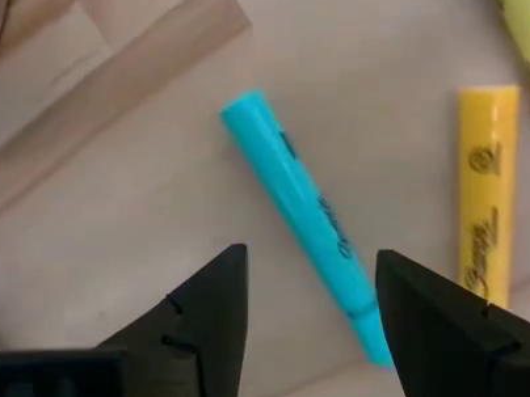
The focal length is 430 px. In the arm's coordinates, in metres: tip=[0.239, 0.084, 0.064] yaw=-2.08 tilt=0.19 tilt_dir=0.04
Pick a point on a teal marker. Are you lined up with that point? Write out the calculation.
Teal marker: pixel (301, 227)
Where the gripper would land: (319, 220)
Error right in the image ≈ -0.007 m
Error up in the image ≈ -0.003 m
Image right, in the arm's axes = (cos(yaw), sin(yaw)) = (cos(-2.08), sin(-2.08)) = (-0.487, -0.873)
Image up, in the arm's axes = (-sin(yaw), cos(yaw)) = (0.873, -0.487)
Move = error right × image right + error up × image up = -0.007 × (-0.487, -0.873) + (-0.003) × (0.873, -0.487) = (0.001, 0.008) m
Target = tip + move = (0.239, 0.084) + (0.001, 0.008) = (0.240, 0.092) m
Length of the move = √(0.001² + 0.008²) = 0.008 m
Lined up (within 0.02 m)? 0.008 < 0.02, so yes
